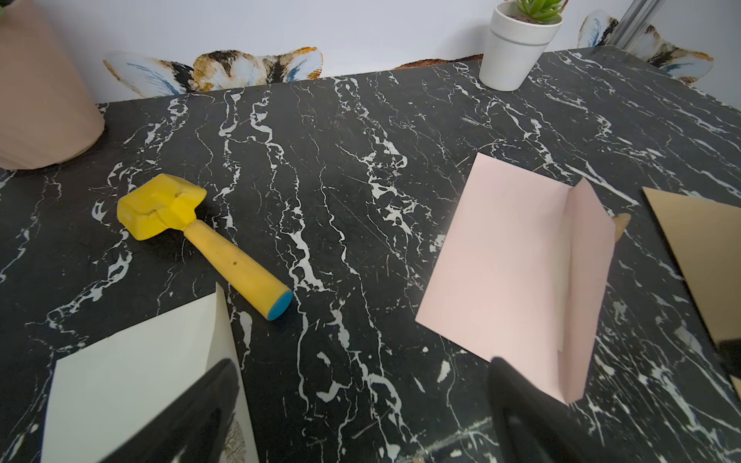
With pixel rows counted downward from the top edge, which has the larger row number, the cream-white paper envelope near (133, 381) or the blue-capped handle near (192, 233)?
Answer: The cream-white paper envelope
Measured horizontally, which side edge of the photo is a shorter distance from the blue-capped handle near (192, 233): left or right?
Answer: Left
